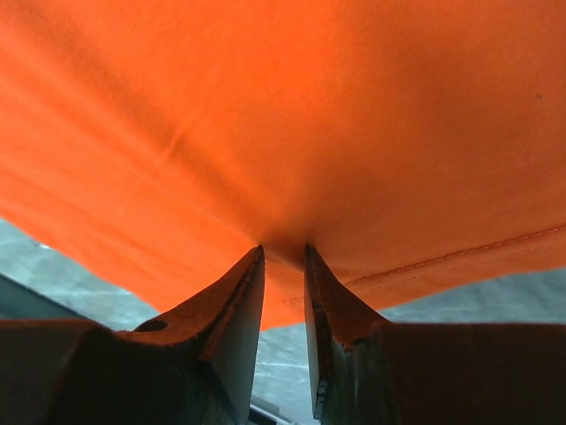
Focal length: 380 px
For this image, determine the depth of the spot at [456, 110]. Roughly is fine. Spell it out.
ninety-two millimetres
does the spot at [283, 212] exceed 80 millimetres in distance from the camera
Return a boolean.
true
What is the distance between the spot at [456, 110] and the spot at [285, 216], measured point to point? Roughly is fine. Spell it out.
sixty-seven millimetres
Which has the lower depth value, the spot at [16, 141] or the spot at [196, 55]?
the spot at [196, 55]
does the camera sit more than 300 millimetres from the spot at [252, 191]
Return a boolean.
false
